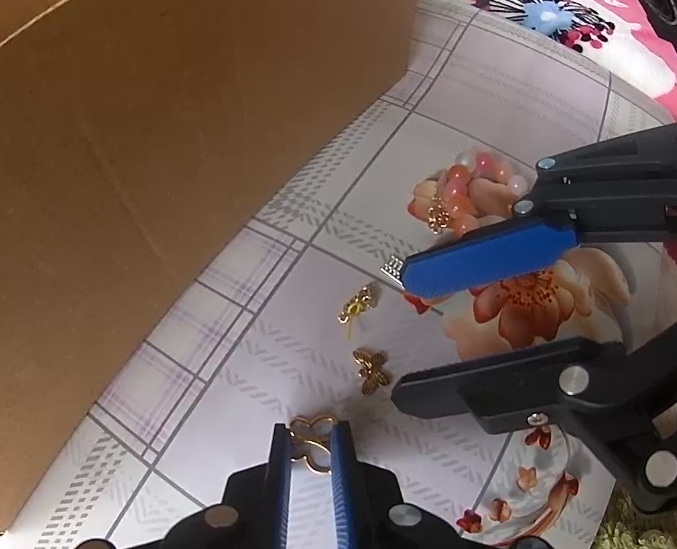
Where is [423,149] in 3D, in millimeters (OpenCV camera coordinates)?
(41, -61, 189)

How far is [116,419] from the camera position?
0.123m

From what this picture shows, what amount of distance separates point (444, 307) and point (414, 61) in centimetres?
15.9

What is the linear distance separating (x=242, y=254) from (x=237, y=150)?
44mm

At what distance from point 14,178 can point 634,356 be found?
0.439 ft

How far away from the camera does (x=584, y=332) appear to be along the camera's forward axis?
14.5cm

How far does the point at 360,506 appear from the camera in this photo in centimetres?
8.0

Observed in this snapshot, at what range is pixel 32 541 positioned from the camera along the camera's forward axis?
0.313 feet

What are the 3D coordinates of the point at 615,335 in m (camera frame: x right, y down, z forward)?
(0.118, 0.020, 0.145)

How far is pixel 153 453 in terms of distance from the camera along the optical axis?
11.8 centimetres

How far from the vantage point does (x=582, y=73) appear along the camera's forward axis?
21.5 cm

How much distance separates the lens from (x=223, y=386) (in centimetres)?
13.1

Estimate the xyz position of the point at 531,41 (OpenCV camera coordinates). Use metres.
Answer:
(0.131, -0.162, 0.225)

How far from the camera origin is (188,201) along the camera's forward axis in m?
0.120

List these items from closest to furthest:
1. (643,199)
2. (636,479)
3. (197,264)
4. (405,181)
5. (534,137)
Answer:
1. (636,479)
2. (643,199)
3. (197,264)
4. (405,181)
5. (534,137)

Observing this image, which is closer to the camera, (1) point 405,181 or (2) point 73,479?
(2) point 73,479

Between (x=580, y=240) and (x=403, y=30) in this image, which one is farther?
(x=403, y=30)

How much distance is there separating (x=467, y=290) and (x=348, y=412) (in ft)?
0.213

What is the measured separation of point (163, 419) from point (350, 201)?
112 millimetres

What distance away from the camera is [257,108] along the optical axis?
0.124 metres

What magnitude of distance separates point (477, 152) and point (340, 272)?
92mm

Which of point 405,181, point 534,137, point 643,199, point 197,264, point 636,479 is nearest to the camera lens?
point 636,479

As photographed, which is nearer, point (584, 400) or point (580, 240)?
point (584, 400)
